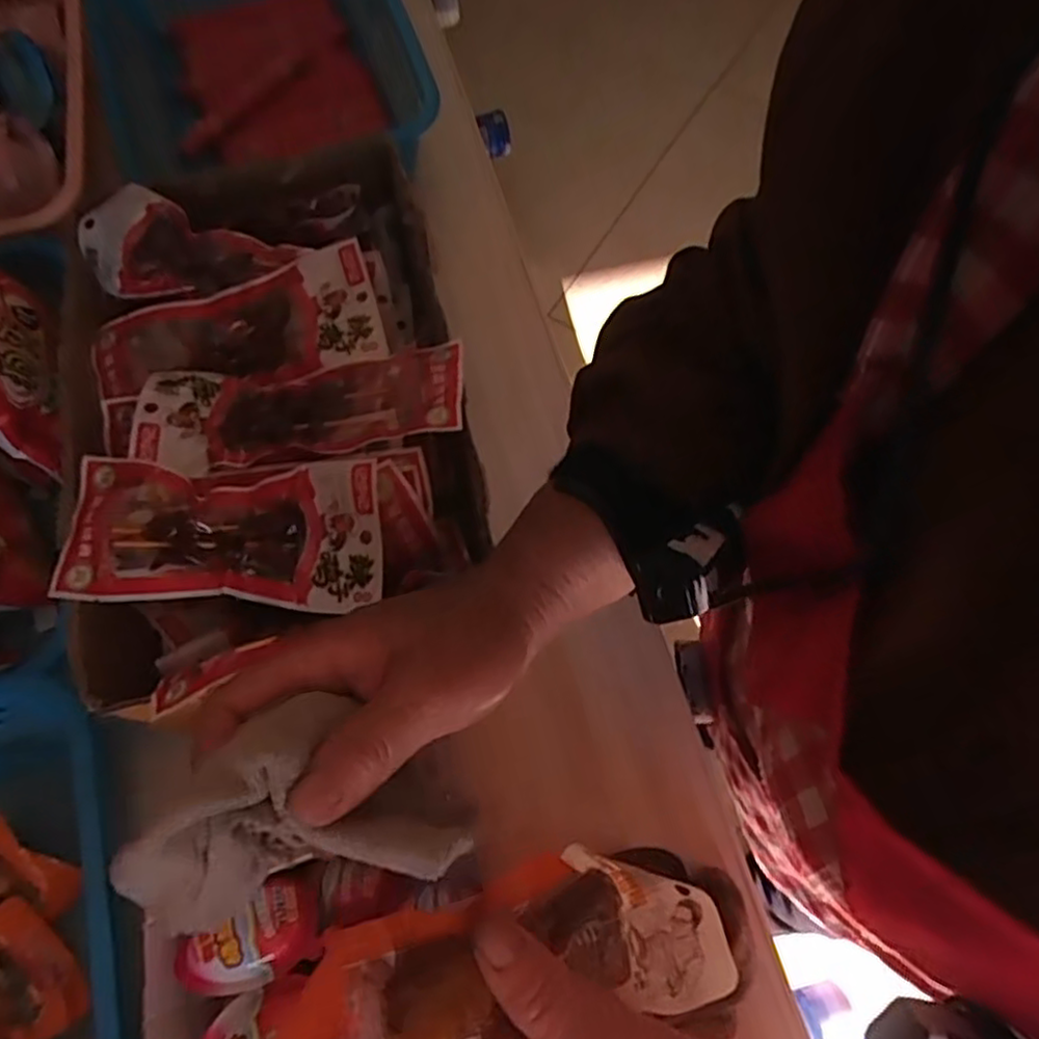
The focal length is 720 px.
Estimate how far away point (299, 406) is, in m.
0.421
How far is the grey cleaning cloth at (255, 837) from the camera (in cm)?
23.3
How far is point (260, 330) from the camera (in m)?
0.461
